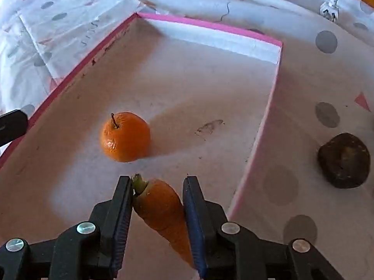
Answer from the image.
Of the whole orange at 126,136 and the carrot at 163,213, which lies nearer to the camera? carrot
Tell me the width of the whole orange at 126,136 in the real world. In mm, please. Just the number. 38
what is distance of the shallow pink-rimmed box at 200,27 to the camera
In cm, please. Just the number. 25.3
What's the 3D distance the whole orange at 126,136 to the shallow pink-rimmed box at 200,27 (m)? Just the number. 0.162
